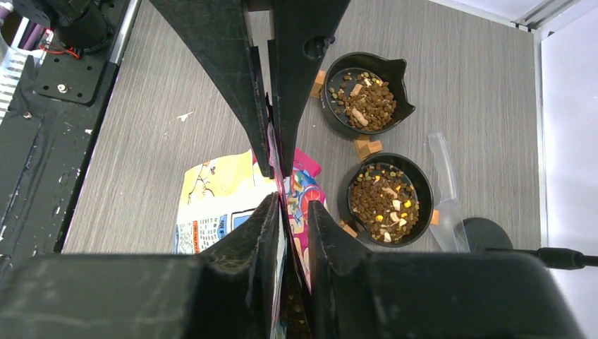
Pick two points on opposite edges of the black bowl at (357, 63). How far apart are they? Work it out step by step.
Physical size ≈ 12.9 cm
Opposite edges: (321, 102), (404, 85)
Size in pixels = √((404 - 321)² + (102 - 85)²) = 85 px
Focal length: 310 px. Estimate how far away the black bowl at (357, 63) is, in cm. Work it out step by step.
Depth = focal length × physical size / size in pixels = 310 × 12.9 / 85 = 47.0 cm
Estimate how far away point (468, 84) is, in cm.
54.7
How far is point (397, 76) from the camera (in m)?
0.452
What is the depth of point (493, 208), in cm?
50.6
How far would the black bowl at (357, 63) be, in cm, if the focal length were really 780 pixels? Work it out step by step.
Depth = focal length × physical size / size in pixels = 780 × 12.9 / 85 = 118.4 cm
